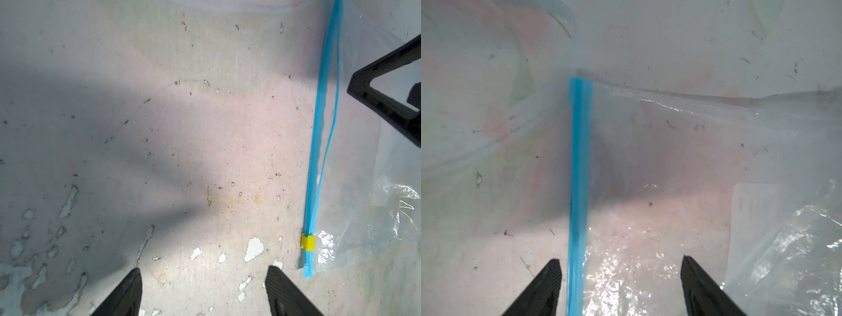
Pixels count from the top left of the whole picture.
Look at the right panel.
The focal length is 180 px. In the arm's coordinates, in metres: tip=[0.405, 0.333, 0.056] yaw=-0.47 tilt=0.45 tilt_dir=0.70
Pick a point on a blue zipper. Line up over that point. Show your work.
Blue zipper: pixel (579, 164)
Going straight down, the gripper lands at: (606, 235)
Offset right in the image ~ -0.019 m
Offset up in the image ~ 0.050 m
Image right, in the arm's axes = (cos(yaw), sin(yaw)) = (cos(-0.47), sin(-0.47)) = (0.892, -0.453)
Image up, in the arm's axes = (-sin(yaw), cos(yaw)) = (0.453, 0.892)
Move = offset right * image right + offset up * image up = -0.019 * (0.892, -0.453) + 0.050 * (0.453, 0.892) = (0.006, 0.053) m
New position = tip + move = (0.405, 0.333) + (0.006, 0.053) = (0.411, 0.386) m
Distance to move = sqrt(0.006**2 + 0.053**2) = 0.053 m
Already lined up (within 0.02 m)? 0.053 >= 0.02, so no
